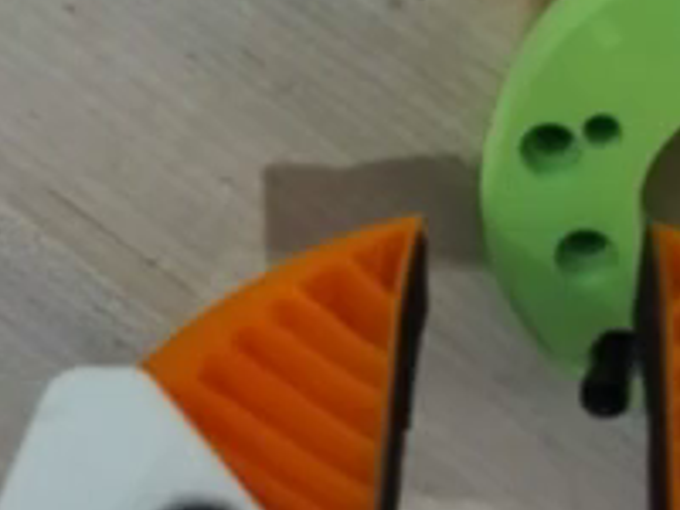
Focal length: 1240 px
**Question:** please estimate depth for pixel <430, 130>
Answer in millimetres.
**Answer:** Pixel <430, 130> appears at a camera distance of 222 millimetres.

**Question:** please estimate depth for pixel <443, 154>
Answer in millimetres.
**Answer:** Pixel <443, 154> appears at a camera distance of 223 millimetres.

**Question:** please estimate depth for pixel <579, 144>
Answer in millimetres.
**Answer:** Pixel <579, 144> appears at a camera distance of 208 millimetres.

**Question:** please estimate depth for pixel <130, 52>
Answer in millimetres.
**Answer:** Pixel <130, 52> appears at a camera distance of 225 millimetres.

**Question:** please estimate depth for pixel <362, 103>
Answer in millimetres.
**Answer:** Pixel <362, 103> appears at a camera distance of 222 millimetres.

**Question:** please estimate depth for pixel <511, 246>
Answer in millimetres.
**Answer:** Pixel <511, 246> appears at a camera distance of 204 millimetres.

